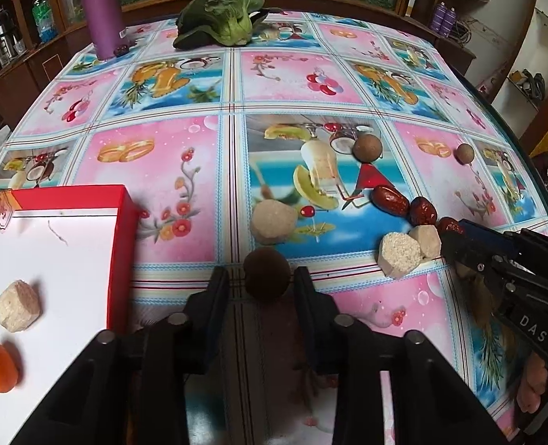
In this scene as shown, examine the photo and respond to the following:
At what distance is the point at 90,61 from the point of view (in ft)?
0.809

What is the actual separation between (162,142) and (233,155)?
0.188ft

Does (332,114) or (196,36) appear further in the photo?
(196,36)

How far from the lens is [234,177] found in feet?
0.506

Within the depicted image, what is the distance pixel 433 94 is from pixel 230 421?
420 mm

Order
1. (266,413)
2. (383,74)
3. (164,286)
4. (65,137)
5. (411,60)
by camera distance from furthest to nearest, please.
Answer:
(411,60)
(383,74)
(65,137)
(164,286)
(266,413)

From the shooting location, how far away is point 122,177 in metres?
0.146

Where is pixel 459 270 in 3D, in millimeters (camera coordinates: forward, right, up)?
(131, 130, -34)

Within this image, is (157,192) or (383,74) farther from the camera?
(383,74)

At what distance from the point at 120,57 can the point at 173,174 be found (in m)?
0.285

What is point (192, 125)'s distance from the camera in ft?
0.571

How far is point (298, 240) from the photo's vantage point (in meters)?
0.137

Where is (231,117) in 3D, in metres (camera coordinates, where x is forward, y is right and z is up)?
(0.181, -0.033, 0.085)

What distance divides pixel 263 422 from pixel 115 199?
14.1 centimetres

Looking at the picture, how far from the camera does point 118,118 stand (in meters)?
0.176

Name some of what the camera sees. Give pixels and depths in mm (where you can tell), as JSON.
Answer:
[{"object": "dark brown ball", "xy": [267, 275], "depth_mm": 108}, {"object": "red tray", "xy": [120, 250], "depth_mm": 102}, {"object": "purple bottle", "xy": [101, 4]}, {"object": "leafy green vegetable", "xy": [222, 24], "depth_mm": 224}]

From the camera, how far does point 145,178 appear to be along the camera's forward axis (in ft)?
0.483

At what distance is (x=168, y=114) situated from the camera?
0.180 metres
